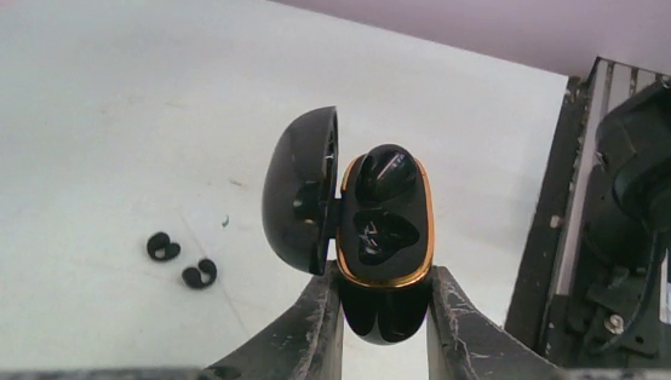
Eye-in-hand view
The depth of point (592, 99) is 584 mm.
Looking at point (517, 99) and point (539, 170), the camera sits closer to point (539, 170).
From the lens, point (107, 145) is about 540 mm away.
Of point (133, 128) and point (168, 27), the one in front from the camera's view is point (133, 128).
